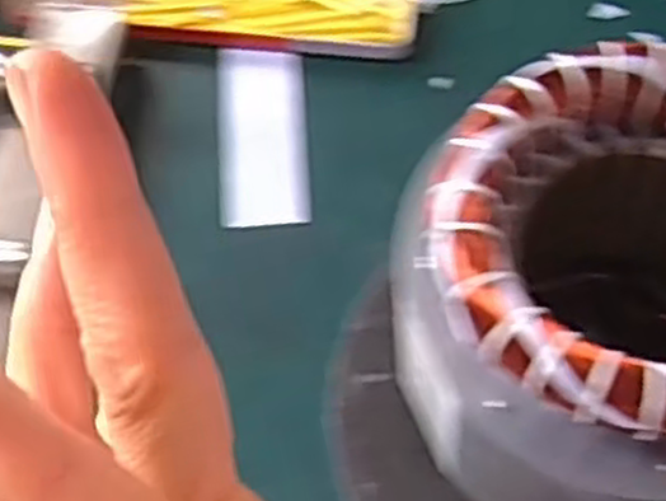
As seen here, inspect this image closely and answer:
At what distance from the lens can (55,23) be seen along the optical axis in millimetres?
486

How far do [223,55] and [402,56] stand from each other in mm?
88

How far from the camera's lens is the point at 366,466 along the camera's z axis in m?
0.389

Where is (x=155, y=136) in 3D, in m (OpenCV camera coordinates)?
(-0.083, -0.054, 0.484)

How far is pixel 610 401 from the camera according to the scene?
0.259 metres

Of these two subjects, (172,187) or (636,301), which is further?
(172,187)

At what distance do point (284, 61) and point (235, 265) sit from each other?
10.8 centimetres

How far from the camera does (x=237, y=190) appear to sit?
18.17 inches

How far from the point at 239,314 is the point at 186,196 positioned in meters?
0.061

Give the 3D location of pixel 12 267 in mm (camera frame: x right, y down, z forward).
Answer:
(-127, 7, 415)

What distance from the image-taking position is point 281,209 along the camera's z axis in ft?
1.495

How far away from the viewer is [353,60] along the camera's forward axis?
0.501m

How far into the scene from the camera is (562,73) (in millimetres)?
308

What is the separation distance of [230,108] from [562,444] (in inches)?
10.20

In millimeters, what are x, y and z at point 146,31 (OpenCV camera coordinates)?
(-89, -106, 494)

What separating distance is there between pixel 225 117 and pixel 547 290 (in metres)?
0.175

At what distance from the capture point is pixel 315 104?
488 millimetres

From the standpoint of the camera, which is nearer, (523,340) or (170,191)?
(523,340)

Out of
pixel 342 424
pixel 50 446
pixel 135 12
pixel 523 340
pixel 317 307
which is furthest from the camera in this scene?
pixel 135 12

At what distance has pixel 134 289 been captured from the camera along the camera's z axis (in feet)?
0.500

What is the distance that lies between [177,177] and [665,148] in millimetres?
235

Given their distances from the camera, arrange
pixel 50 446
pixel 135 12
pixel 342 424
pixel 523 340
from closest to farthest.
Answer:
1. pixel 50 446
2. pixel 523 340
3. pixel 342 424
4. pixel 135 12
